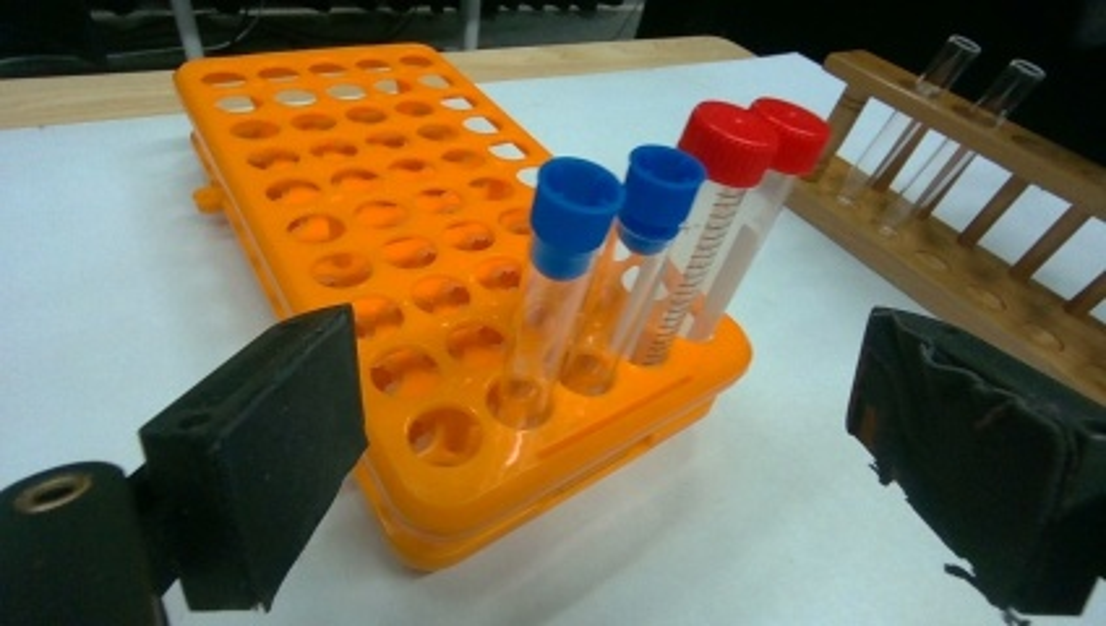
Actual length of the blue cap located at (577, 194), please. A rough figure will do. Tell me briefly.

Somewhere around 23 mm.

The blue cap located at (577, 194) — how wide is it in reality? A rough figure will do. Answer in a sentence.

I'd put it at 14 mm.

What is the true 3D distance from the blue cap located at (577, 194) to the blue-capped tube located at (666, 176)? A rough figure will do. Tell me briefly.

About 25 mm apart.

the depth at the blue cap located at (577, 194)? A rough figure will do. Tell me briefly.

106 mm from the camera.

